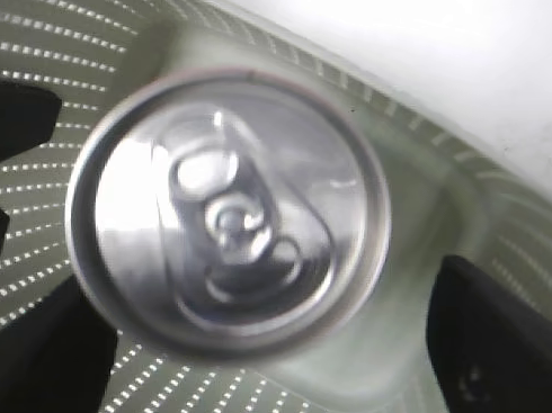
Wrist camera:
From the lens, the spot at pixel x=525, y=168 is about 235 mm away.
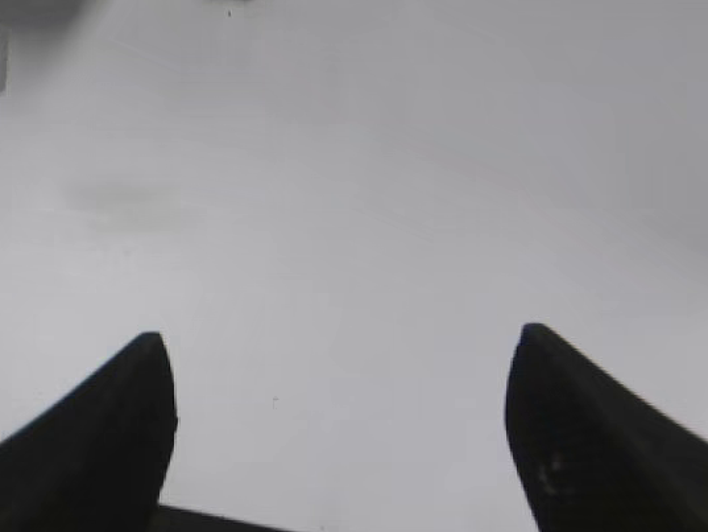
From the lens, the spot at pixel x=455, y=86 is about 402 mm away.
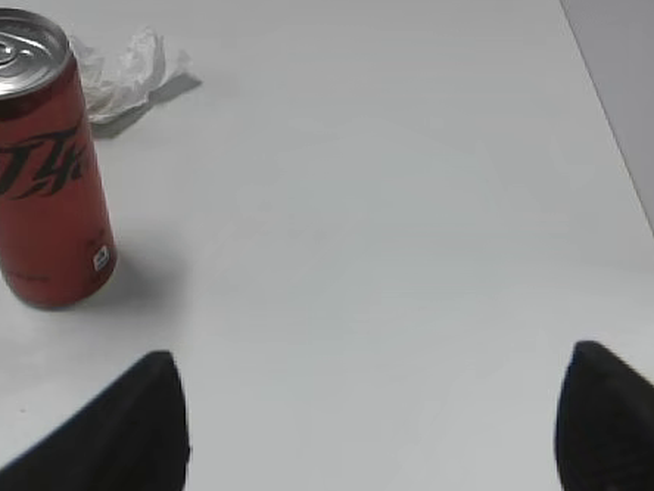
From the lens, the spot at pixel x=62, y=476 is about 84 mm away.
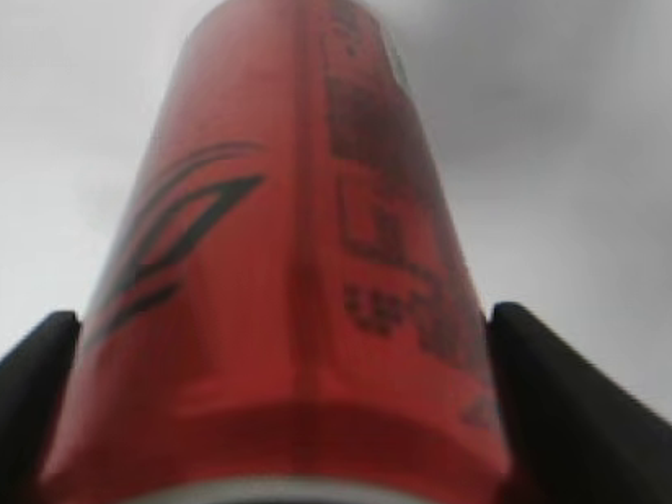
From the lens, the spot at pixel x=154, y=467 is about 70 mm away.
